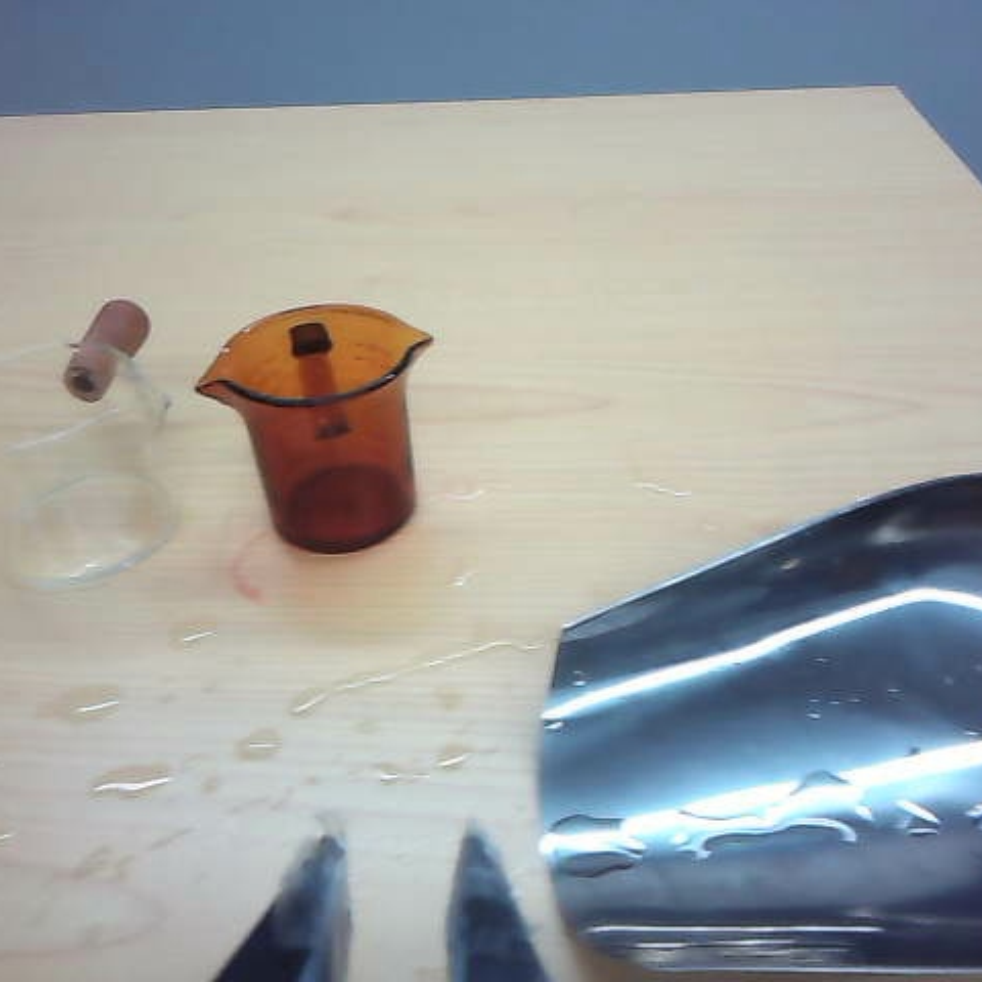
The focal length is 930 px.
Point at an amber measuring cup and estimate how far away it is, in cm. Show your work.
Pixel: (311, 377)
Edge pixels: (296, 543), (319, 305)
Apparent span = sqrt((319 - 296)**2 + (543 - 305)**2) = 239 px
True span ~ 7.8 cm
Depth = focal length * true span / apparent span = 930 * 7.8 / 239 = 30.4 cm
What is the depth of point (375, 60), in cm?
162.8
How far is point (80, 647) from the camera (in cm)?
27.6
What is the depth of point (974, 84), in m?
1.65
